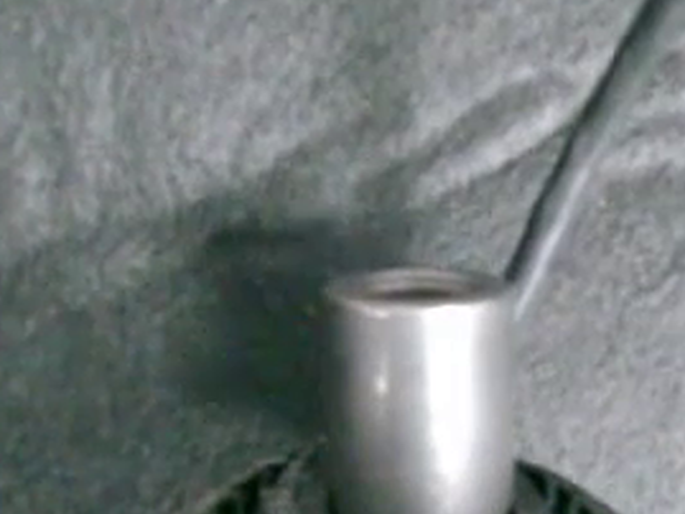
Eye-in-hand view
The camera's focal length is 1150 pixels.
range to pixel (301,283): 6.0 inches
distance between pixel (378,133) and the bench at (21,16): 1.9 inches
nearer item, the bench at (21,16) vs the dark sleeve at (421,449): the dark sleeve
distance from camera to pixel (29,110): 6.1 inches
pixel (378,133) distance from viewpoint: 6.0 inches
